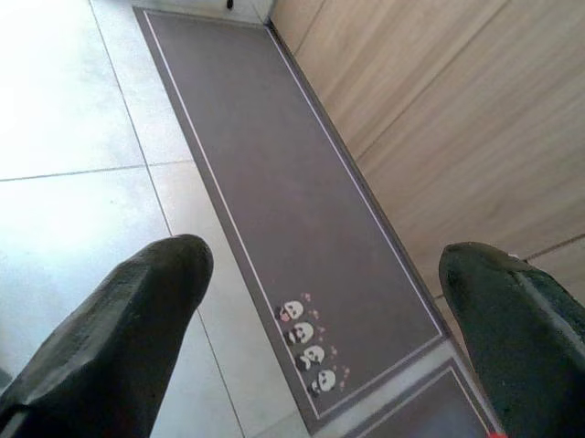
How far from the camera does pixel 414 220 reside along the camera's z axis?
108.4 cm

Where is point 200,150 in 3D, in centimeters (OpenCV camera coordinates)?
(-23.7, -16.6, 95.2)

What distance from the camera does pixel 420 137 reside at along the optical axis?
100.5 centimetres

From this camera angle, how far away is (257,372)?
2.362ft

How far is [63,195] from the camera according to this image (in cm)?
75.5

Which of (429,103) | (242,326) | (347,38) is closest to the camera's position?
(242,326)

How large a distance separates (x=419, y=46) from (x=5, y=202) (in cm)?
99.0

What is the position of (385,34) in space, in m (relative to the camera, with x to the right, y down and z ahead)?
(0.258, -0.505, 1.031)

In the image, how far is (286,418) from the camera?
0.70 meters

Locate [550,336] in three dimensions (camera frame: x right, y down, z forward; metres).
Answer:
(0.044, 0.021, 0.063)

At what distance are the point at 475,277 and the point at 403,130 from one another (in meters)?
1.03

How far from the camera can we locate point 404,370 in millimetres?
881

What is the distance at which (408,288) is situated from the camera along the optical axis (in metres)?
1.02

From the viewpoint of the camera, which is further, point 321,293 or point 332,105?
point 332,105

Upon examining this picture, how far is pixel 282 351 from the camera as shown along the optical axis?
76.8cm

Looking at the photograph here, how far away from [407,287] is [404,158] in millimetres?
368

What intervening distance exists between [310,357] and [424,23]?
2.767 feet

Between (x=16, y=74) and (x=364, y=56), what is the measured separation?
2.970 feet

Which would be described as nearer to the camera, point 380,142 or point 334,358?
point 334,358

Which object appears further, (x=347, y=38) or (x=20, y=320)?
(x=347, y=38)

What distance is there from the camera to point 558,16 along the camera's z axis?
677 millimetres

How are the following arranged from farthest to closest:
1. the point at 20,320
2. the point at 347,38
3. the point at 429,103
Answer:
the point at 347,38 > the point at 429,103 > the point at 20,320

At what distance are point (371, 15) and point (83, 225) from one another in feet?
3.06
